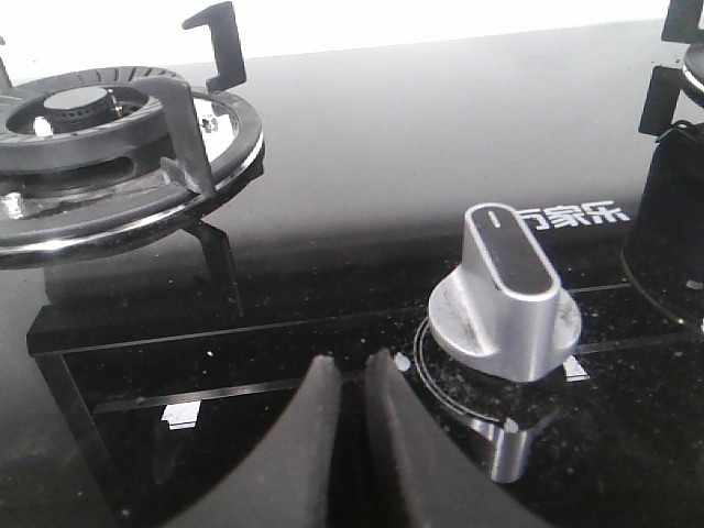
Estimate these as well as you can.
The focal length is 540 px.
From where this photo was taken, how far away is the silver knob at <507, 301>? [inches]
Roughly 5.2 inches from the viewpoint.
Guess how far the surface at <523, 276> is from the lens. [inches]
That's 5.3 inches.
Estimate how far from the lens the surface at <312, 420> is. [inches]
Somewhere near 3.1 inches.
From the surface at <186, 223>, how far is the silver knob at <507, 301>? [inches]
Around 6.6 inches, point to point.
